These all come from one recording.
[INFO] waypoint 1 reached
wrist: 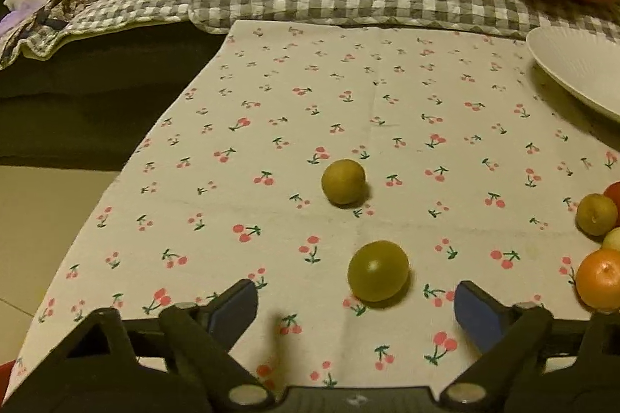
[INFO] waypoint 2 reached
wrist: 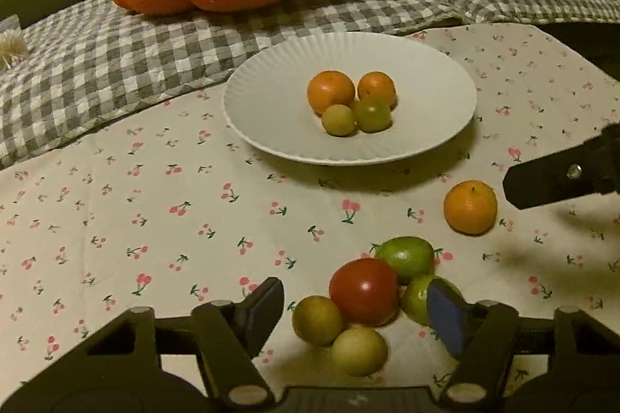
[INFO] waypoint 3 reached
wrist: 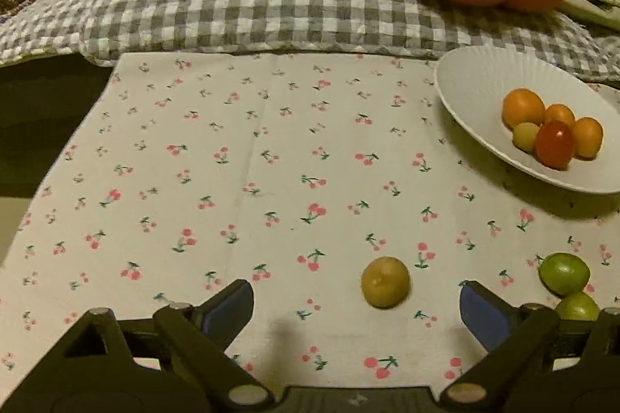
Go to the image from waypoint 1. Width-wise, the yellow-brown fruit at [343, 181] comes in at 2.7 centimetres.
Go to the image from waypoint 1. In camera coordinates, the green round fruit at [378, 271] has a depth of 17.4 centimetres.
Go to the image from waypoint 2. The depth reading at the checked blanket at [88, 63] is 32.0 centimetres.
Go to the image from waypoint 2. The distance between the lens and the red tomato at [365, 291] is 18.4 centimetres.
